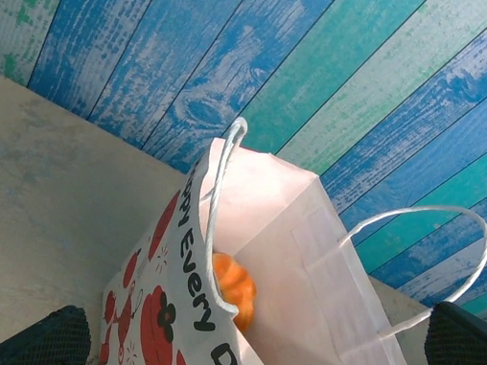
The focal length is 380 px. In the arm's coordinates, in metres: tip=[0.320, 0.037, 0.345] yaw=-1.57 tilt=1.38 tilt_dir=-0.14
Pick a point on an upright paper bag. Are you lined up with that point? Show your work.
Upright paper bag: pixel (282, 279)
Spot straight below the gripper: below the picture
Error right in the picture ≈ 0.142 m
Error up in the picture ≈ 0.167 m
Picture right, in the arm's axes = (cos(yaw), sin(yaw)) = (cos(-1.57), sin(-1.57)) = (0.001, -1.000)
Picture up, in the arm's axes = (-sin(yaw), cos(yaw)) = (1.000, 0.001)
Move = error right × picture right + error up × picture up = 0.142 × (0.001, -1.000) + 0.167 × (1.000, 0.001) = (0.167, -0.142) m
Goal = tip + move = (0.320, 0.037) + (0.167, -0.142) = (0.487, -0.105) m
Distance to move = √(0.167² + (-0.142)²) = 0.219 m
Lined up (within 0.02 m)? 0.219 ≥ 0.02, so no
